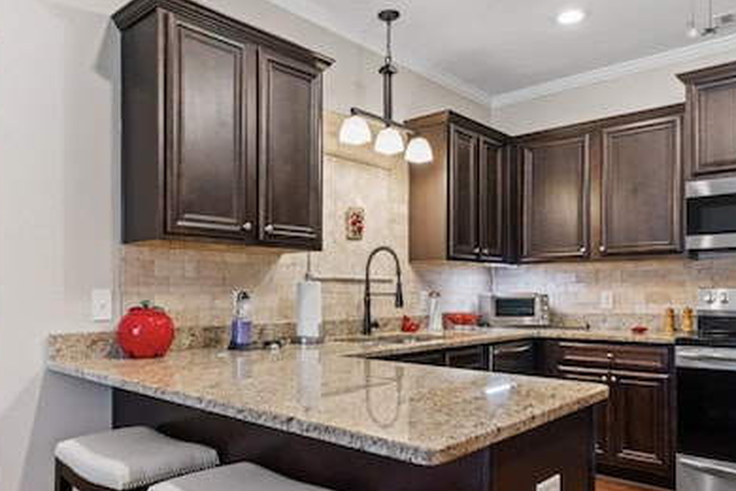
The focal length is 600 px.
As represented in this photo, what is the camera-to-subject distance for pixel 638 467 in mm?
3652

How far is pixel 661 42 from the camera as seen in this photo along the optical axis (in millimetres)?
4213

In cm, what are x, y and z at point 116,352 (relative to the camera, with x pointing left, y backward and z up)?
(105, -235, -44)

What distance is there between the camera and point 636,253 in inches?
162

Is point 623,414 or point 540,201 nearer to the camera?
point 623,414

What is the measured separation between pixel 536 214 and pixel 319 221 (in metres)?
2.25

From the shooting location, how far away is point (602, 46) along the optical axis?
424 cm

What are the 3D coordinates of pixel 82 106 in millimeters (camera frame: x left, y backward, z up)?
(1164, -2363, 561)

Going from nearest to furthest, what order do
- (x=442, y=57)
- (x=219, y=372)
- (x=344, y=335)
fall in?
1. (x=219, y=372)
2. (x=344, y=335)
3. (x=442, y=57)

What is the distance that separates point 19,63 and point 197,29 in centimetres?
68

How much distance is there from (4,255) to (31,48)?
806 millimetres

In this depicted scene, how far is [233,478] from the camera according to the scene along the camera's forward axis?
1.45 meters

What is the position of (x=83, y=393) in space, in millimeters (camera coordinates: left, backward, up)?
(1140, -2243, -593)

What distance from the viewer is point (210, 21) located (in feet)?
8.01

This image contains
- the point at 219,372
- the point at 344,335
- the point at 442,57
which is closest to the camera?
the point at 219,372

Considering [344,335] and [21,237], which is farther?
[344,335]

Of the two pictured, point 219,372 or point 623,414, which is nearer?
point 219,372

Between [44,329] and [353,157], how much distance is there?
2170 millimetres

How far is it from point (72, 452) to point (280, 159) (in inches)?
60.6

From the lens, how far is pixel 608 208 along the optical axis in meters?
4.27

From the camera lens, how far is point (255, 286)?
3.07 meters

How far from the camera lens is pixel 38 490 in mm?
2101

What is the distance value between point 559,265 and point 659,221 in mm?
862
